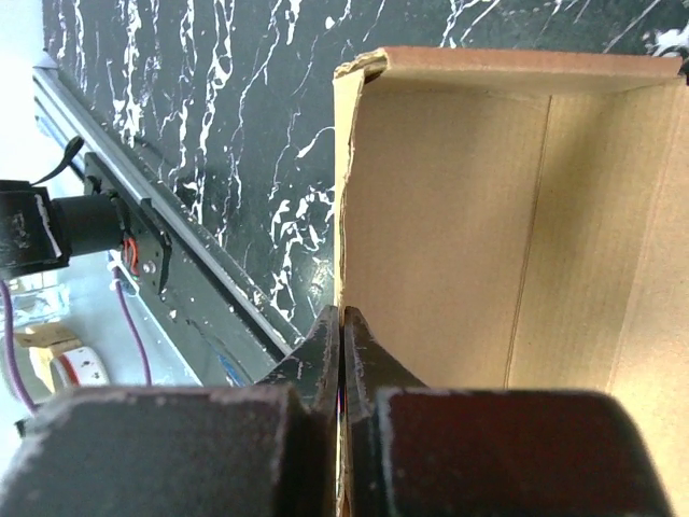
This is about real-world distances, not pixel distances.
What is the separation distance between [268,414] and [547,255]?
17.1 centimetres

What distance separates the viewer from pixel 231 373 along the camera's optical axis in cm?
38.9

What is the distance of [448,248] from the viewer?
17.8 centimetres

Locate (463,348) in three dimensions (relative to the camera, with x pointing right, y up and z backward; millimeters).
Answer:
(53, -40, -196)

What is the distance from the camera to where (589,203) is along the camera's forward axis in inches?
6.23

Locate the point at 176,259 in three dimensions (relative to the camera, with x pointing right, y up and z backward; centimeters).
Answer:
(-17.2, 0.4, -41.8)

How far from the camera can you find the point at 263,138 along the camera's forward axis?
0.294 meters

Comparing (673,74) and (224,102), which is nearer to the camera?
(673,74)

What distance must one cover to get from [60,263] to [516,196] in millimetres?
421

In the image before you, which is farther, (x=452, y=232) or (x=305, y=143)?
(x=305, y=143)

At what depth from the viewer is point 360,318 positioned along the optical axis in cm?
12.8

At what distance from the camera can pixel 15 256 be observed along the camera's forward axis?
1.211 ft

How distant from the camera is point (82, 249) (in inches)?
16.93

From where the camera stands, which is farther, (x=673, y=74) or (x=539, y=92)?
(x=539, y=92)

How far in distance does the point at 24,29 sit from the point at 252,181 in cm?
48.4

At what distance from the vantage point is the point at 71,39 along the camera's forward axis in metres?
0.478

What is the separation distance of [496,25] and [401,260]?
108 mm
